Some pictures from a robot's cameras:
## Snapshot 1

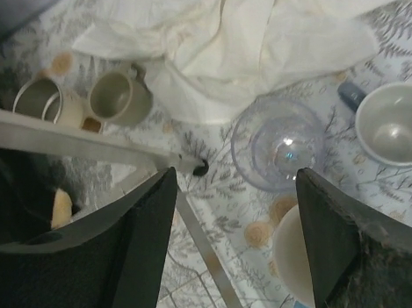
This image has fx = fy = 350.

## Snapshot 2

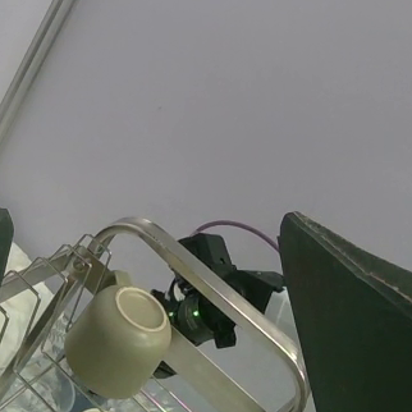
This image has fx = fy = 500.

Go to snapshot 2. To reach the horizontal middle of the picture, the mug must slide right.
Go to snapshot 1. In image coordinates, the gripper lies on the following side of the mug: left.
